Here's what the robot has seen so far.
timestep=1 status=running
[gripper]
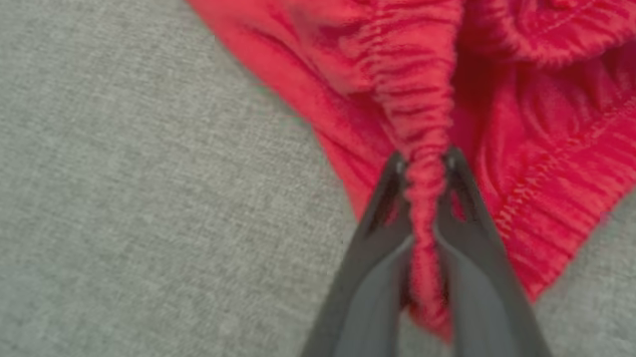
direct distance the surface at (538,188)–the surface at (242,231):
6.9cm
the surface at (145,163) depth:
14.0cm
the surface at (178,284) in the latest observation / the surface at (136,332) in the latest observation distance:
1.4cm
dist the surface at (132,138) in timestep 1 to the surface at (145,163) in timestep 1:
0.9cm
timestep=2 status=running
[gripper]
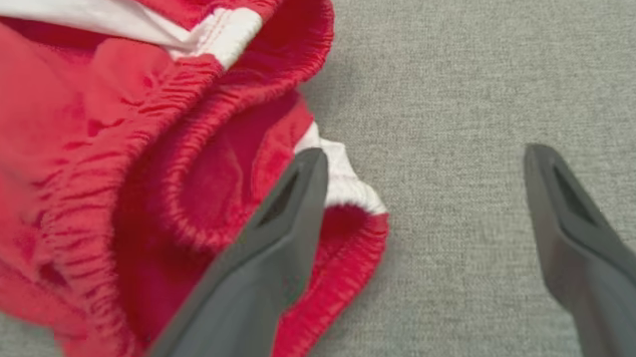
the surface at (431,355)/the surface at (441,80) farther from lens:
the surface at (441,80)
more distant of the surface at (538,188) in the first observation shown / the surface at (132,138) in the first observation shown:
the surface at (132,138) in the first observation shown
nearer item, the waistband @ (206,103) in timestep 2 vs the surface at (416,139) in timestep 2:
the waistband @ (206,103) in timestep 2
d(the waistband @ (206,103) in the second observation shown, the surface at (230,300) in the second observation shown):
8.8cm
